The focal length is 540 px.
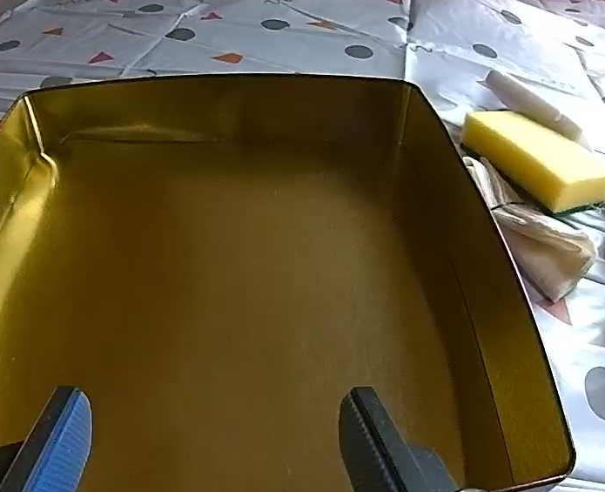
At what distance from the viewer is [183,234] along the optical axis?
30.9 cm

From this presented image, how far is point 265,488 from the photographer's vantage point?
0.684ft

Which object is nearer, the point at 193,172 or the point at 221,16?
the point at 193,172

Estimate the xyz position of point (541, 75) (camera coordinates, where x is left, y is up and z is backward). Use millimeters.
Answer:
(-283, 193, -555)

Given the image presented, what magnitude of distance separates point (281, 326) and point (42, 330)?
0.12m

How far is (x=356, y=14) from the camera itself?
573mm

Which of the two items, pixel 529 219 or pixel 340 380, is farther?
pixel 529 219

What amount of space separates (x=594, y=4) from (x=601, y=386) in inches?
32.40

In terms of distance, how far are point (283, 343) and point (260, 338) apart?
0.038ft

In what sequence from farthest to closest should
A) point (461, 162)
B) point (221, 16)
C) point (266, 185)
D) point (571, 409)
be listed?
point (221, 16) → point (266, 185) → point (461, 162) → point (571, 409)

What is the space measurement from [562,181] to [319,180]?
0.525 ft

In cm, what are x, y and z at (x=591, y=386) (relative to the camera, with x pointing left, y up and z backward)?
(-16.1, -7.4, -25.7)

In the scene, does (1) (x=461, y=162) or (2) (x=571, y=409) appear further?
(1) (x=461, y=162)

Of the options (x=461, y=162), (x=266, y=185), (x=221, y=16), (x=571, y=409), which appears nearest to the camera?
(x=571, y=409)

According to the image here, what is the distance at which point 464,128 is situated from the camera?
1.226ft

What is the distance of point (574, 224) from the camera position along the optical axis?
355 millimetres

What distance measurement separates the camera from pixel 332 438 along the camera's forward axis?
0.749 ft

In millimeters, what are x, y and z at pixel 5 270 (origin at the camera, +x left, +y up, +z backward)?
(171, -14, -277)

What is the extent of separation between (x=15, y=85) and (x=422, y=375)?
1.389 feet

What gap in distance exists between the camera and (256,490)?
0.21 meters

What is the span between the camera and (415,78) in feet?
1.54

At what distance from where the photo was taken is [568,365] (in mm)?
265

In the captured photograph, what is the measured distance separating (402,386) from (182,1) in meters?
0.52
